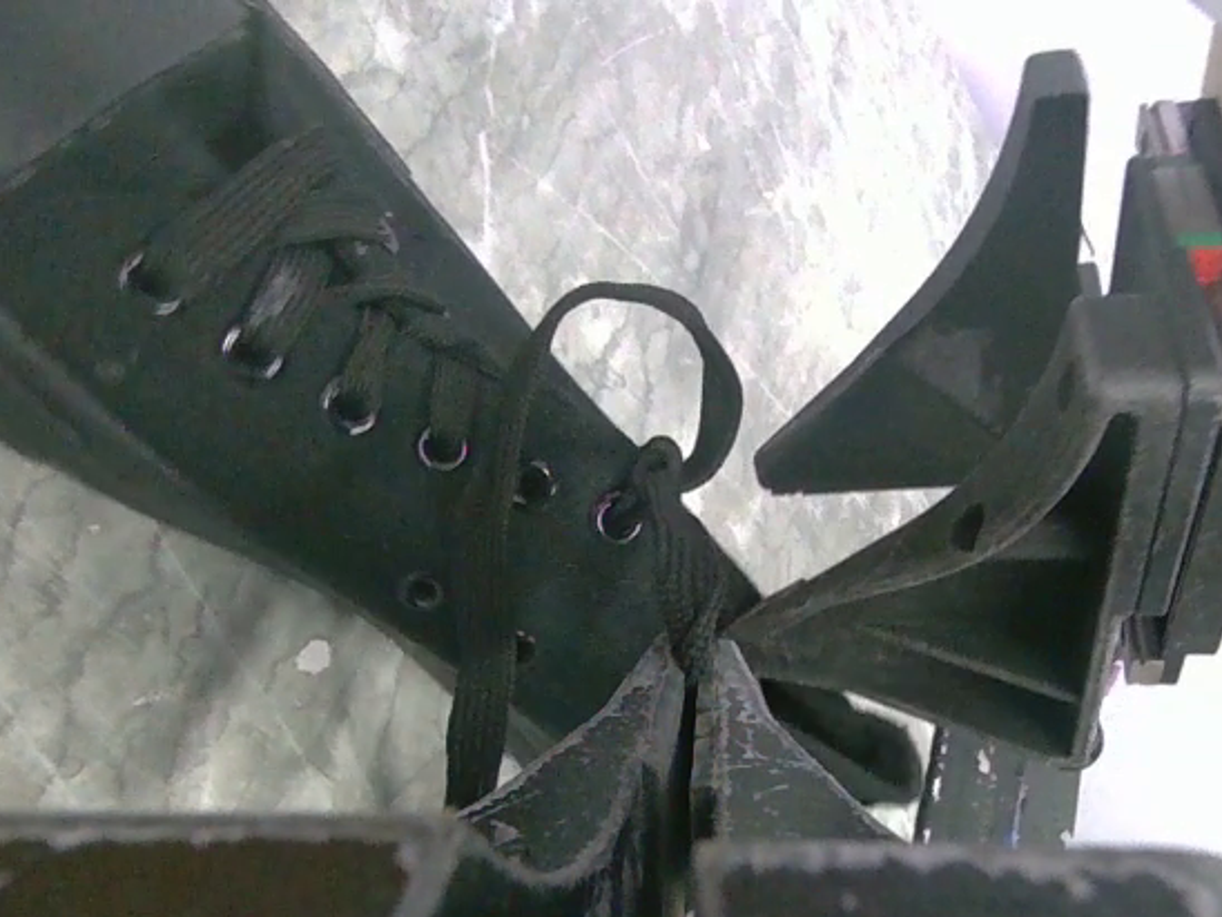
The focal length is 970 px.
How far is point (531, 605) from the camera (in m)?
0.18
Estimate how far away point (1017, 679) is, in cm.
18.6
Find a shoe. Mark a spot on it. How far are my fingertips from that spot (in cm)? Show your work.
Where the fingertips would meet: pixel (698, 655), depth: about 14.9 cm
Shoe: pixel (112, 210), depth: about 14.6 cm
Ahead = object depth - fingertip depth = 14.6 - 14.9 = -0.3 cm
Right of the fingertips: about -9.0 cm
Down from the fingertips: about -6.8 cm
Straight-line distance = sqrt(ahead^2 + right^2 + down^2) = sqrt((-0.3)^2 + (-9.0)^2 + (-6.8)^2) = 11.3 cm
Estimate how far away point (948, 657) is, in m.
0.19
